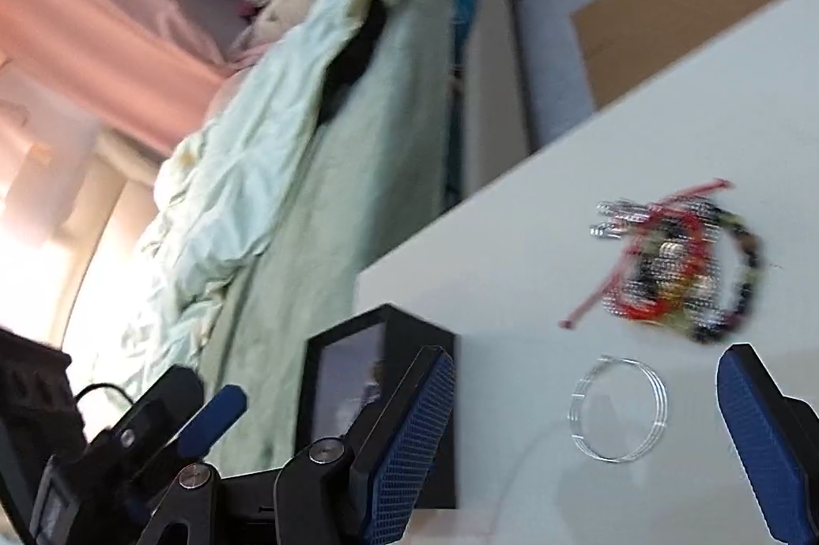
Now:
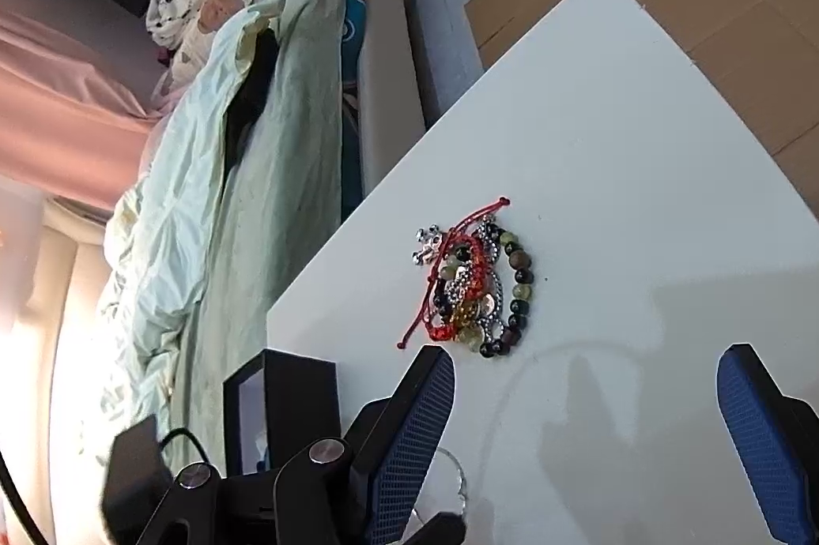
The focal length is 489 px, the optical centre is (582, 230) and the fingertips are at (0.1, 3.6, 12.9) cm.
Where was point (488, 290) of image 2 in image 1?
[705, 271]
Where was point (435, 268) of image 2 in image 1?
[635, 241]
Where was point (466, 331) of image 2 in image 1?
[677, 311]
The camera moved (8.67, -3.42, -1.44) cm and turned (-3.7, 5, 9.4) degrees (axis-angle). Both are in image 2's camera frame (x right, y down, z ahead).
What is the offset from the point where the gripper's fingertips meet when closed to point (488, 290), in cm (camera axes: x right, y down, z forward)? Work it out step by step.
Same point in image 1: (705, 271)
Lens distortion: small
Corrected for the turn = (705, 271) rotated by (3.7, -5, -9.4) degrees = (663, 222)
Parallax in x = 663 − 488 = 175 px
Pixels from centre = 663 − 582 = 81 px
Depth = (focal length × move right − pixels from centre × move ahead) ÷ parallax = (489 × 8.67 − 81 × (-1.44)) ÷ 175 = (4239.63 − (-116.64)) ÷ 175 = 4356.27 ÷ 175 = 24.9 cm
Right of the camera = (x − centre x) × depth ÷ focal length = (488 − 582) × 24.9 ÷ 489 = -4.8 cm
Down from the camera = (y − centre y) × depth ÷ focal length = (290 − 230) × 24.9 ÷ 489 = 3.1 cm
From the fingertips = (right, down, depth) − fingertips = (-4.8, 3.1, 24.9) − (0.1, 3.6, 12.9) = (-4.9, -0.5, 12.0) cm
If I closed now, would that point be between the fingertips? no
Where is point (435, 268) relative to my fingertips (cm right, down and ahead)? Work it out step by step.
Same point in image 1: (635, 241)
Lens distortion: small
Corrected for the turn = (635, 241) rotated by (3.7, -5, -9.4) degrees = (591, 204)
Parallax in x = 591 − 435 = 156 px
Pixels from centre = 591 − 582 = 9 px
Depth = (focal length × move right − pixels from centre × move ahead) ÷ parallax = (489 × 8.67 − 9 × (-1.44)) ÷ 156 = (4239.63 − (-12.96)) ÷ 156 = 4252.59 ÷ 156 = 27.3 cm
Right of the camera ≈ -8.5 cm
Down from the camera ≈ 2.2 cm
From the fingertips = (right, down, depth) − fingertips = (-8.5, 2.2, 27.3) − (0.1, 3.6, 12.9) = (-8.6, -1.4, 14.4) cm
If I closed now, would that point be between the fingertips? no
